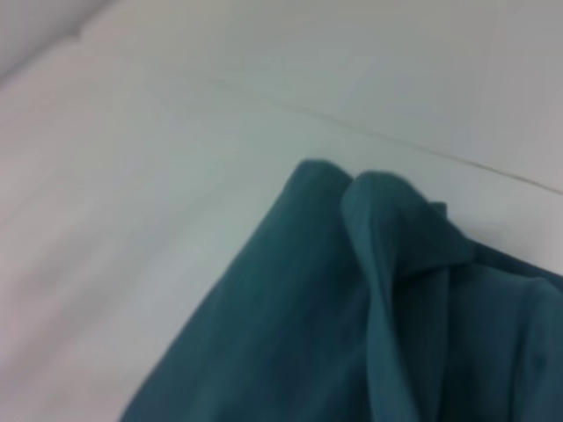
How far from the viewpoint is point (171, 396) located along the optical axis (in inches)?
12.51

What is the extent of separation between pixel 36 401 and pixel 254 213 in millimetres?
193

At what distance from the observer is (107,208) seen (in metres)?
0.458

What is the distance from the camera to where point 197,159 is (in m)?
0.466

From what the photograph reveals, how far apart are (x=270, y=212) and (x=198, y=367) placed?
123 mm

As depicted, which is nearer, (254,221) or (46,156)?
(254,221)

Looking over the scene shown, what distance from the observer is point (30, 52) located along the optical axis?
0.692 meters

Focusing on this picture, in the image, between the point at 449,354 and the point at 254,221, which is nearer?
the point at 449,354

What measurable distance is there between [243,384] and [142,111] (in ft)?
1.093

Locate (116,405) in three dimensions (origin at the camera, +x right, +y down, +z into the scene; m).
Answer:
(-0.105, 0.119, 0.332)

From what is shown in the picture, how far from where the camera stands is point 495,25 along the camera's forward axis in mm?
465

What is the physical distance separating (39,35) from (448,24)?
0.513 meters

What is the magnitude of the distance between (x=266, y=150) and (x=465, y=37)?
0.657ft

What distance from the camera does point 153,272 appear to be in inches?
15.57

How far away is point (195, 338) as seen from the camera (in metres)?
0.337

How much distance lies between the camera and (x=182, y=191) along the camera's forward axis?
0.445 meters

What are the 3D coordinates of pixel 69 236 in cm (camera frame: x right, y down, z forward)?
(-18.2, 2.0, 44.8)

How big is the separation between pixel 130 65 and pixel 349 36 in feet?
0.834

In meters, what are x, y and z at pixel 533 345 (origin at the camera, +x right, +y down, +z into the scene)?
(0.115, 0.062, 0.251)

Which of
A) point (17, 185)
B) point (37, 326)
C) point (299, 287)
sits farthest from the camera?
point (17, 185)

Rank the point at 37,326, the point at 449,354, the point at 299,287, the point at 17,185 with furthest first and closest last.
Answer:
the point at 17,185 → the point at 37,326 → the point at 299,287 → the point at 449,354

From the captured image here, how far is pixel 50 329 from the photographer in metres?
0.387

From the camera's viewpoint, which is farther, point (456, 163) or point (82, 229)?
point (82, 229)
